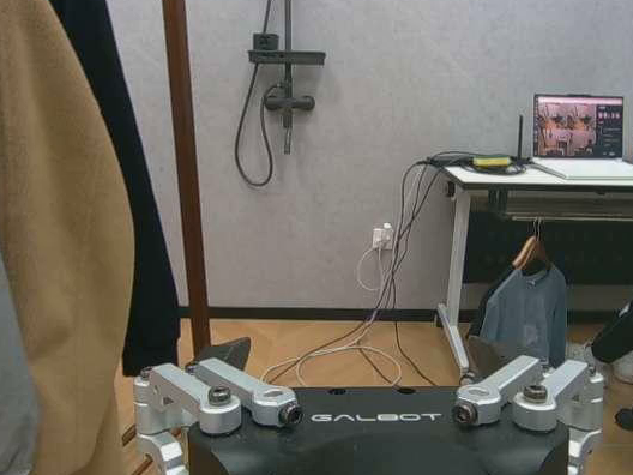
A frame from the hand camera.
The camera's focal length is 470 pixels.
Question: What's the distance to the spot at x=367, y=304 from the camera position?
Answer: approximately 6.8 feet

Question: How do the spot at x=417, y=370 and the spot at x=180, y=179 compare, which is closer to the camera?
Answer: the spot at x=180, y=179

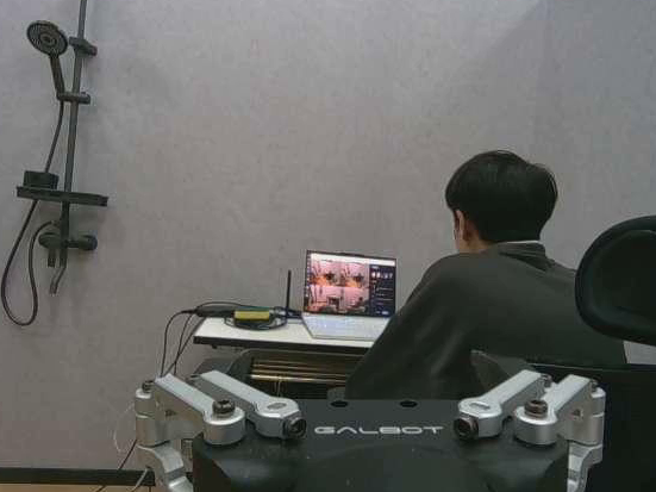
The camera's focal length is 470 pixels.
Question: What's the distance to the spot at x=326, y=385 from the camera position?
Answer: approximately 4.5 feet

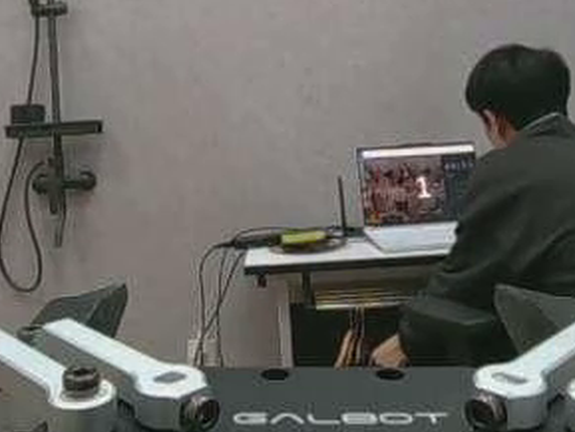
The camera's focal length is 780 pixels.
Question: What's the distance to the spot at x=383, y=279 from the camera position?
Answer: approximately 6.6 feet

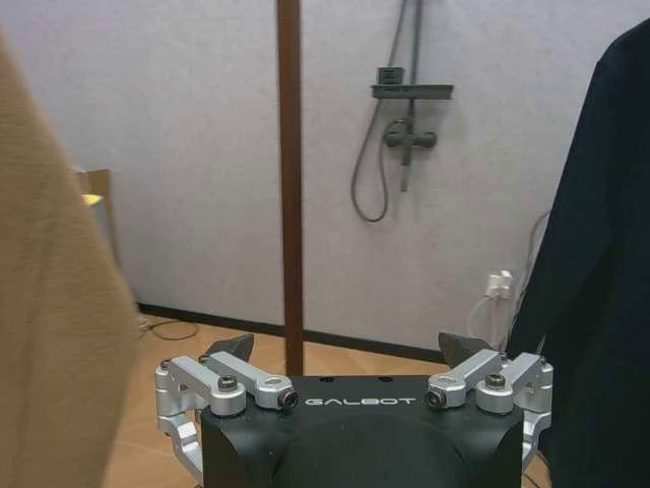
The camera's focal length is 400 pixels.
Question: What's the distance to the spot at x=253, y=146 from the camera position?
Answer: approximately 5.5 feet

